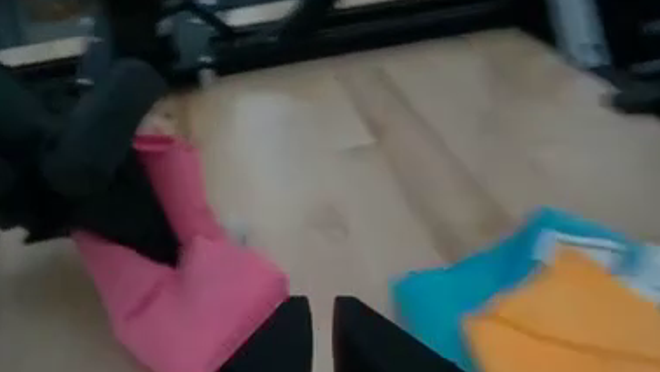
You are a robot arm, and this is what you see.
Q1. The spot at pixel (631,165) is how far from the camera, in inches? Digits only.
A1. 15.1

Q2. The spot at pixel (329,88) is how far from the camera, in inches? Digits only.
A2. 20.0

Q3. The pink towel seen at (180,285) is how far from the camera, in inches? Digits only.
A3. 11.1

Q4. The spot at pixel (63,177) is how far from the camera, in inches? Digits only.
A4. 7.8

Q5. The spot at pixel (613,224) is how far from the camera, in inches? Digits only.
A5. 13.2

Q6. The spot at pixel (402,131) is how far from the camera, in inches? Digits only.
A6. 17.2

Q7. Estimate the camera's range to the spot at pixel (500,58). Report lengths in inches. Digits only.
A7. 21.1

